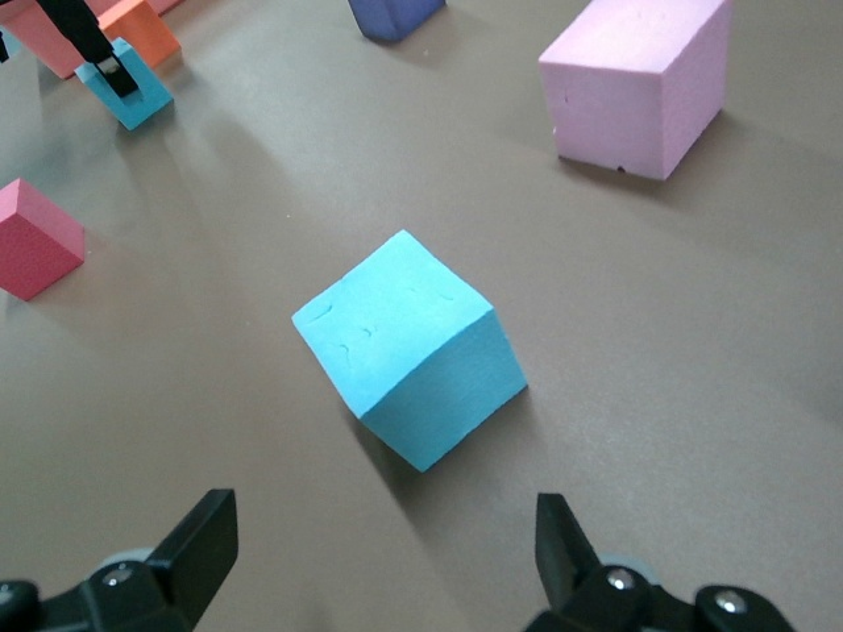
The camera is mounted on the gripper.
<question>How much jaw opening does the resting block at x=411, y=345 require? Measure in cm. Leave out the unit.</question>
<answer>6.0</answer>
